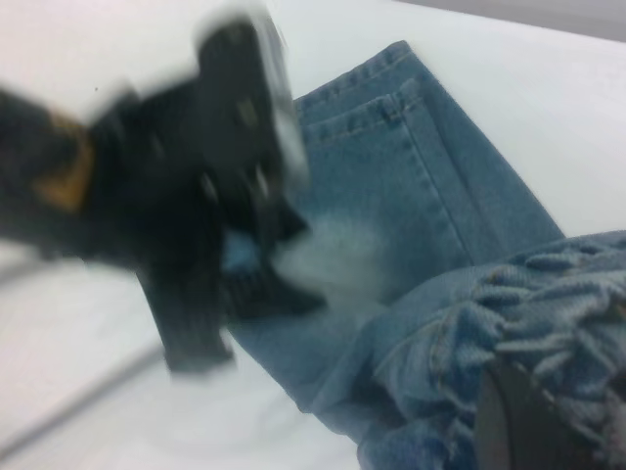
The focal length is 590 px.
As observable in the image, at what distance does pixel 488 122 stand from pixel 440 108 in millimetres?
37

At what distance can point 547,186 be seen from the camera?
0.372 meters

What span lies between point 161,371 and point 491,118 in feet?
0.953

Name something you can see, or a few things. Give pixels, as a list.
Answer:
- ruched waistband [558,293]

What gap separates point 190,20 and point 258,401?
39.6 cm

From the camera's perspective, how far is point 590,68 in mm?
399

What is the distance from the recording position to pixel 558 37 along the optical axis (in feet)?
1.381

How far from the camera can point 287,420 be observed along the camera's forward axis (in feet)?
1.218

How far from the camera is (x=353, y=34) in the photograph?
0.500 m

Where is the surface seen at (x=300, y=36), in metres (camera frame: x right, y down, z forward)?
(-0.006, -0.178, 0.524)

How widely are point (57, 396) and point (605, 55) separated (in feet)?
1.512

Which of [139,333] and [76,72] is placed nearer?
[139,333]

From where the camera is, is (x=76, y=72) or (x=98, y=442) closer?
(x=98, y=442)

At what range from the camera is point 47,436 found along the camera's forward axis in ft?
1.456

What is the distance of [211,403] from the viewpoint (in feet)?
1.306

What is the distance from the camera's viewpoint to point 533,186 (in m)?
0.376

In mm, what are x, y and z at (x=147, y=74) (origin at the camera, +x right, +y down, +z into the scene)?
(-157, -162, 586)
